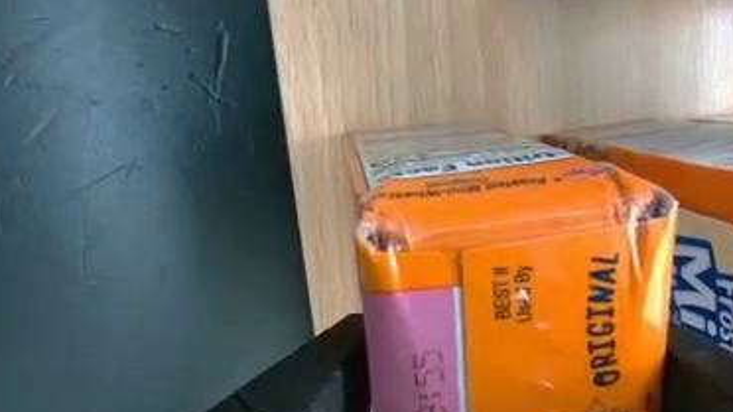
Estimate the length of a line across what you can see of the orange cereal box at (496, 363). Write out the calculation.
Actual size ~ 3.9 cm
Opposite edges: (371, 363), (663, 363)
Apparent size = 663 - 371 = 292 px
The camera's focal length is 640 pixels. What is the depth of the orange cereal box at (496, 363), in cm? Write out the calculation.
Distance from the camera = focal length * actual size / apparent size = 640 * 3.9 / 292 = 8.5 cm
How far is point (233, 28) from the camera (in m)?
0.216
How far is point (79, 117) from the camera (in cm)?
21.0
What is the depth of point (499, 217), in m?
0.080
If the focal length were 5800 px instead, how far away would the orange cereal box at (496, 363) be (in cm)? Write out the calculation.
Distance from the camera = focal length * actual size / apparent size = 5800 * 3.9 / 292 = 77.5 cm
